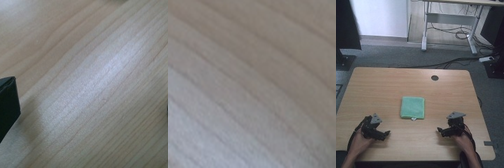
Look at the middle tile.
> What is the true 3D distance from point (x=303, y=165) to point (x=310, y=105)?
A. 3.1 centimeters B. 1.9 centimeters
B
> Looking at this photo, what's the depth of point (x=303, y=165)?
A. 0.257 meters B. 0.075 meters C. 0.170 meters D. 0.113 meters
D
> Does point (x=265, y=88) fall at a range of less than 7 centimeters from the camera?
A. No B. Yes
A
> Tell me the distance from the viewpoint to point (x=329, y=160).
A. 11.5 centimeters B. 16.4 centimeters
A
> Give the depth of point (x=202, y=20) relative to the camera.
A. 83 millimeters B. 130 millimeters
B
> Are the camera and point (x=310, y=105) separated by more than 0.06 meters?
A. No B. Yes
B
